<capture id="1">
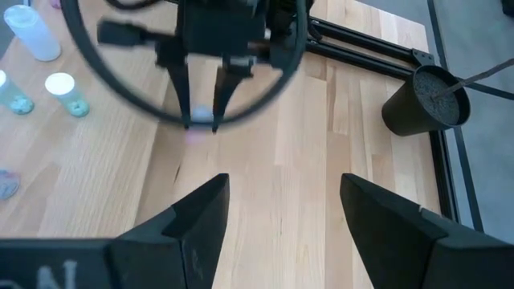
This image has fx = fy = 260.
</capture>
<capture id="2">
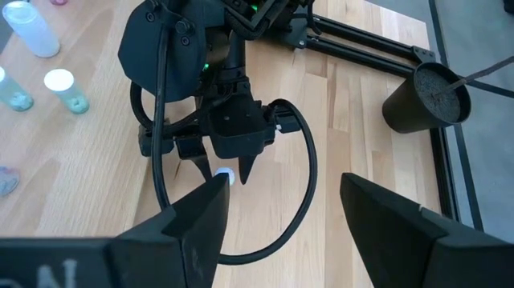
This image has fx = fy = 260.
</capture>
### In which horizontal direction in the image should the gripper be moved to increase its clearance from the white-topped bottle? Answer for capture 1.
right

